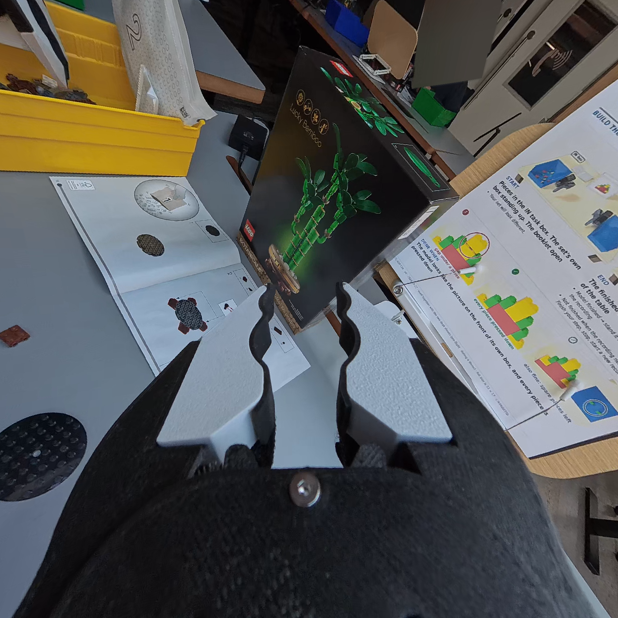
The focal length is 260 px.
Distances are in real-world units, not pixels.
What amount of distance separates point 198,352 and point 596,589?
2.639 meters

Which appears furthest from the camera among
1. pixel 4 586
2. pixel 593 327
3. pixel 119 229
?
pixel 119 229

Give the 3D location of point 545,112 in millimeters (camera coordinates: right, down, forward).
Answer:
(2786, -2312, 3065)

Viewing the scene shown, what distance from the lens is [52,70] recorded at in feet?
1.053

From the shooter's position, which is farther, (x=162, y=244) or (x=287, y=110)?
(x=162, y=244)

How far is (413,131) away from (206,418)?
175.5 cm

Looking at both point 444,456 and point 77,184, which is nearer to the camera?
point 444,456

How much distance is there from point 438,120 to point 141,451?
2178 millimetres

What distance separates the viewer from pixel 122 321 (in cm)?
29.5

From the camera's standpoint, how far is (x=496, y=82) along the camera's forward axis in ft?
10.674

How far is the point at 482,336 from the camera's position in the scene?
30.4cm

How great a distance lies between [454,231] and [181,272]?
356 mm

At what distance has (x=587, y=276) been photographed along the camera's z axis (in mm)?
255

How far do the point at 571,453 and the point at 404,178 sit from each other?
0.330 m

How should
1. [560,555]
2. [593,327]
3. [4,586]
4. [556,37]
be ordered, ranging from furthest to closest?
[556,37] > [593,327] > [4,586] > [560,555]

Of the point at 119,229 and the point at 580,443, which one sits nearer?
the point at 580,443

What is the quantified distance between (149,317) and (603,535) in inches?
106.90

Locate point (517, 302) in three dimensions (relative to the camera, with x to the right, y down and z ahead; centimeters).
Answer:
(22.9, -0.7, 28.7)

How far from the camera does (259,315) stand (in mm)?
107

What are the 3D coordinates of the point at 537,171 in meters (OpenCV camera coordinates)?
(0.235, -0.142, 0.269)

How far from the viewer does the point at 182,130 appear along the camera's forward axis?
14.62 inches

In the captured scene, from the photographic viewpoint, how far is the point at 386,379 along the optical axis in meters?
0.078

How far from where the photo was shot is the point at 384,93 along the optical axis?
1467 mm
